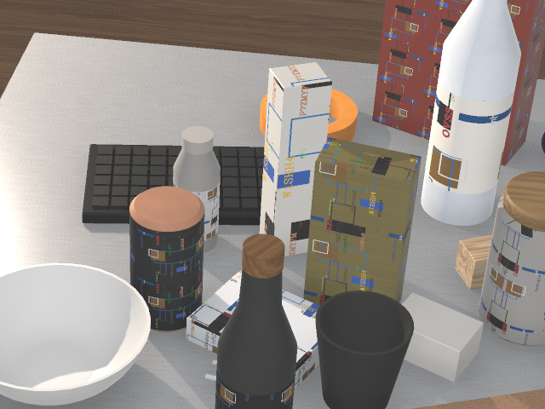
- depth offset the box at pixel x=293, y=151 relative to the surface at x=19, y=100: -11 inches
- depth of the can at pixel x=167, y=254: 45 inches
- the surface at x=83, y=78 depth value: 62 inches
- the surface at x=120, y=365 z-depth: 45 inches
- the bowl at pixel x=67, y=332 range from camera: 47 inches
